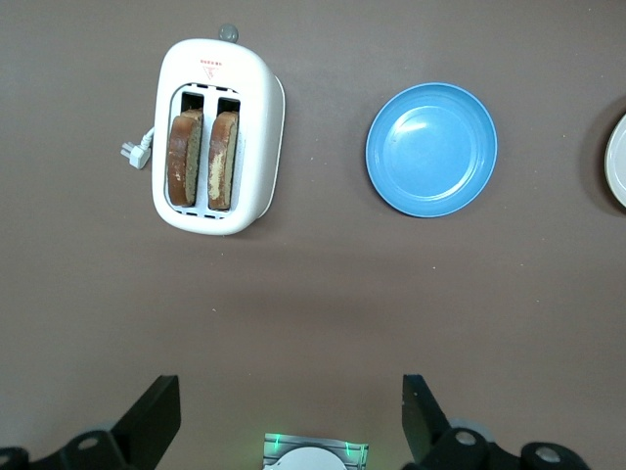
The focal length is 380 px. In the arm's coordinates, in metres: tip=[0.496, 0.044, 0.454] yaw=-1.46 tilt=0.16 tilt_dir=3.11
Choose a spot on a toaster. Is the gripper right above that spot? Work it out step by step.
Toaster: at (213, 75)
Spot straight below the gripper: (316, 208)
Offset right in the picture: about -0.107 m
Offset up in the picture: about 0.175 m
Picture right, in the arm's axes = (cos(yaw), sin(yaw)) = (cos(-1.46), sin(-1.46)) = (0.111, -0.994)
Picture up, in the arm's axes = (-sin(yaw), cos(yaw)) = (0.994, 0.111)
Move = offset right * picture right + offset up * picture up = -0.107 * (0.111, -0.994) + 0.175 * (0.994, 0.111) = (0.162, 0.126) m
New position = tip + move = (0.496, 0.044) + (0.162, 0.126) = (0.658, 0.170) m
Distance to move = sqrt(0.162^2 + 0.126^2) = 0.205 m
Lined up (within 0.02 m)? 0.205 >= 0.02, so no
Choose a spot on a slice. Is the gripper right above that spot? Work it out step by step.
Slice: at (227, 122)
Spot straight below the gripper: (316, 208)
Offset right in the picture: about -0.086 m
Offset up in the picture: about 0.123 m
Picture right, in the arm's axes = (cos(yaw), sin(yaw)) = (cos(-1.46), sin(-1.46)) = (0.111, -0.994)
Picture up, in the arm's axes = (-sin(yaw), cos(yaw)) = (0.994, 0.111)
Move = offset right * picture right + offset up * picture up = -0.086 * (0.111, -0.994) + 0.123 * (0.994, 0.111) = (0.113, 0.099) m
New position = tip + move = (0.496, 0.044) + (0.113, 0.099) = (0.609, 0.143) m
Distance to move = sqrt(0.113^2 + 0.099^2) = 0.150 m
Lined up (within 0.02 m)? 0.150 >= 0.02, so no
